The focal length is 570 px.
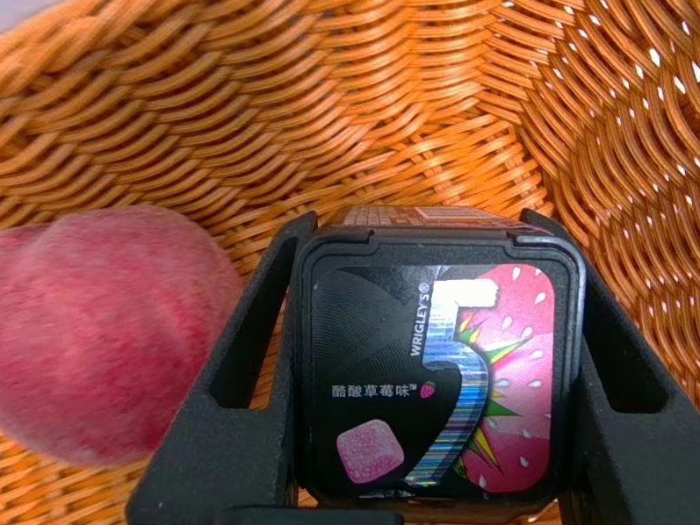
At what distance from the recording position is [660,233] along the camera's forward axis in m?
0.15

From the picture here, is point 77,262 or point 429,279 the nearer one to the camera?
point 429,279

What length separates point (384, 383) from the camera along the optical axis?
8.0 cm

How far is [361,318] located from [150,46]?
0.10 metres

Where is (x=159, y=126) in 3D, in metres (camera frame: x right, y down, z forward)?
(-0.053, -0.038, 0.161)

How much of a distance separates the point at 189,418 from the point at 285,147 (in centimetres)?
12.0

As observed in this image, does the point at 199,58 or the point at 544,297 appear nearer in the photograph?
the point at 544,297

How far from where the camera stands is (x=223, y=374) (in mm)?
83

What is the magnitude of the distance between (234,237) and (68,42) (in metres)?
0.09

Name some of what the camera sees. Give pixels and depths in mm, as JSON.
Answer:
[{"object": "peach", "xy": [88, 333], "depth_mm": 135}, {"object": "black-and-pink box", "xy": [432, 377], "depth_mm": 80}]

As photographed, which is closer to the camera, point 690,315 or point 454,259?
point 454,259

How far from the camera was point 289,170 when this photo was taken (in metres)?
0.19

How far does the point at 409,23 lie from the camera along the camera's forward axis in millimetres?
154

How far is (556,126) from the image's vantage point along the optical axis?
0.18 metres

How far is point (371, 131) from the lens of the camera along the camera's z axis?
188mm

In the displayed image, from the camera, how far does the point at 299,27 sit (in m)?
0.14

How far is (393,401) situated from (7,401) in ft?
0.36

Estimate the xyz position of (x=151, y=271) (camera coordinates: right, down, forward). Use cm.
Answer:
(-5.1, 0.2, 14.7)
